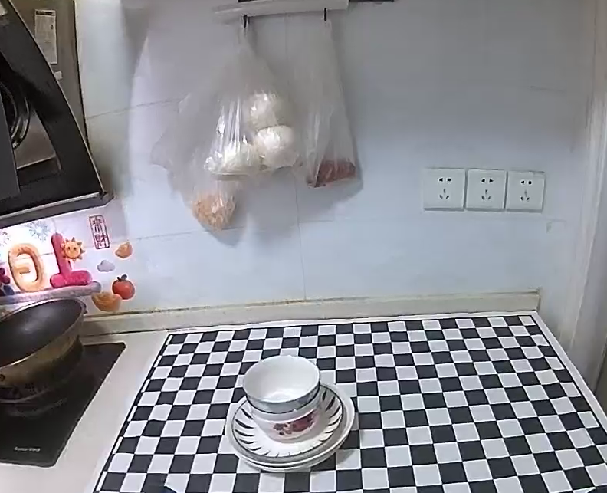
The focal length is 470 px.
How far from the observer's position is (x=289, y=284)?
1.13m

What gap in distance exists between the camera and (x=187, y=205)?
41.88 inches

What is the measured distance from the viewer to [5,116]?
76.0 cm

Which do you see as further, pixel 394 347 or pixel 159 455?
pixel 394 347

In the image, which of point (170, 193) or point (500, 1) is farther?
point (170, 193)

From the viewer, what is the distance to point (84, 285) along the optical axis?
117.4 centimetres

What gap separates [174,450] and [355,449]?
329mm

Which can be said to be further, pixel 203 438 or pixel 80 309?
pixel 80 309

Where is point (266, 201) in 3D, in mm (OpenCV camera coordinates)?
(-82, -100, 1044)

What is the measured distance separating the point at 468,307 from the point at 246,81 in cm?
72.4

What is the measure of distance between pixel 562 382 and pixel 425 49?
729mm

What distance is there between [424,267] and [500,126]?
1.211 ft

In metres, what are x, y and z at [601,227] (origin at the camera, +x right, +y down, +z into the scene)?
(0.602, -0.066, 0.843)

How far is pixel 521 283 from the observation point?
1062 millimetres

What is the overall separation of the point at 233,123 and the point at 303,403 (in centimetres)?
52.3

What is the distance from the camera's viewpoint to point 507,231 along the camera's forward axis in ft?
3.32

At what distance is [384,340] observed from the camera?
1023mm

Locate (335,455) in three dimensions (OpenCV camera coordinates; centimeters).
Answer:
(4.7, 34.3, 73.2)

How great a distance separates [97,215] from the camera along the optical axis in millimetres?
1089

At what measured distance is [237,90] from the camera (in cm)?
87.4

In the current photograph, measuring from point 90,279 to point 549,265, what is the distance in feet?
3.78
